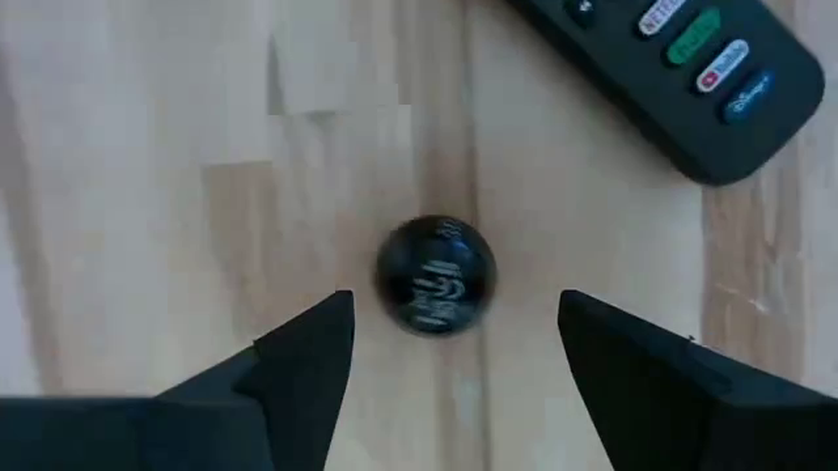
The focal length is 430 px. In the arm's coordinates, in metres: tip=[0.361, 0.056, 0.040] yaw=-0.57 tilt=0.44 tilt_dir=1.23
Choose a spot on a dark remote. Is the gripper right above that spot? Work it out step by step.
Dark remote: at (697, 63)
Going straight down, the gripper lands at: (461, 311)
Offset right in the image ≈ 0.062 m
Offset up in the image ≈ 0.065 m
Image right, in the arm's axes = (cos(yaw), sin(yaw)) = (cos(-0.57), sin(-0.57)) = (0.842, -0.540)
Image up, in the arm's axes = (-sin(yaw), cos(yaw)) = (0.540, 0.842)
Move = offset right · image right + offset up · image up = 0.062 · (0.842, -0.540) + 0.065 · (0.540, 0.842) = (0.087, 0.021) m
New position = tip + move = (0.361, 0.056) + (0.087, 0.021) = (0.448, 0.077) m
Distance to move = √(0.087² + 0.021²) = 0.089 m
Lined up (within 0.02 m)? 0.089 ≥ 0.02, so no
